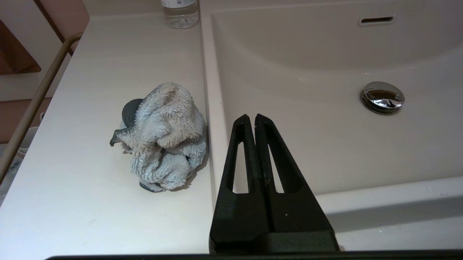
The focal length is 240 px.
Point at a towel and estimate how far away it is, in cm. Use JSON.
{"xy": [165, 135], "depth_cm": 20.9}
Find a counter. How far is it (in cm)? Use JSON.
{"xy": [90, 90], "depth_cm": 36.4}
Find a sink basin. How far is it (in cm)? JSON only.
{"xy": [325, 144], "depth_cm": 31.0}
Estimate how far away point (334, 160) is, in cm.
29.3
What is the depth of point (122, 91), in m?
0.362
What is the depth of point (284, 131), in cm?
32.7
